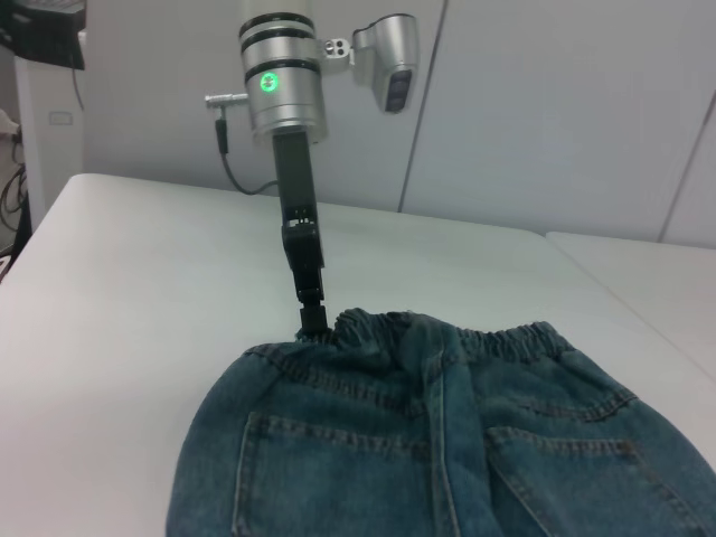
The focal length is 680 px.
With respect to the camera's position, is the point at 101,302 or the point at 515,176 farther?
the point at 515,176

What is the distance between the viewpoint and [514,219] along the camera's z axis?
0.940 meters

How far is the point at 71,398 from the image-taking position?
405mm

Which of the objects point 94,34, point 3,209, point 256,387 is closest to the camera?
point 256,387

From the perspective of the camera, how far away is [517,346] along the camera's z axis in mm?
532

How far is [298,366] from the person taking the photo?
0.443 metres

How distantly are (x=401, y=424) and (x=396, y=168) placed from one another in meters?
0.506

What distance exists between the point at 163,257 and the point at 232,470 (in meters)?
0.305

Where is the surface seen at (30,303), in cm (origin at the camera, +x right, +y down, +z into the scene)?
(-24.3, 2.4, 49.7)

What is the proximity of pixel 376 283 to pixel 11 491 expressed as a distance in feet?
1.247

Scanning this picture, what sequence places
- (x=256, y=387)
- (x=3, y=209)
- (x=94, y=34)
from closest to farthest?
(x=256, y=387) → (x=94, y=34) → (x=3, y=209)

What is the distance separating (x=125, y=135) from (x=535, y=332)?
528 millimetres

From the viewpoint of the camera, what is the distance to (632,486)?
0.412 m

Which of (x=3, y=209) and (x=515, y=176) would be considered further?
(x=3, y=209)

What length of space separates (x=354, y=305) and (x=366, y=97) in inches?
13.03

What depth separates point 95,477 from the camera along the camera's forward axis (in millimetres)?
349

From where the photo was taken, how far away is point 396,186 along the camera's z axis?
34.90 inches

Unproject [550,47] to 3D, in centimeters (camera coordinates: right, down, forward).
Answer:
(22.5, -27.0, 82.6)

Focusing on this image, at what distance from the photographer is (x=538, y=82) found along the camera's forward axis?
0.847 metres

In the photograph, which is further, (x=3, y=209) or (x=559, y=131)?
(x=3, y=209)

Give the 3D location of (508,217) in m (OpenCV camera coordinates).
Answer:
(0.198, -0.073, 0.937)

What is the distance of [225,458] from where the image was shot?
0.362 metres

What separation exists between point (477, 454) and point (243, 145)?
0.548 metres
